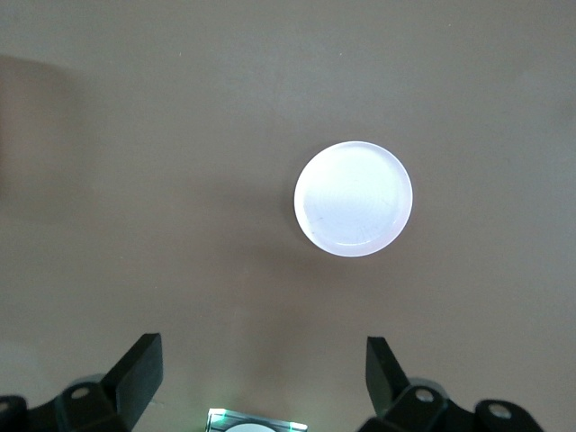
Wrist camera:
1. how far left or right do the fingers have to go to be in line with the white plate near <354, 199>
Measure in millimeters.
right by 118 mm
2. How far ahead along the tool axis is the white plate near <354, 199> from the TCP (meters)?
0.408 m
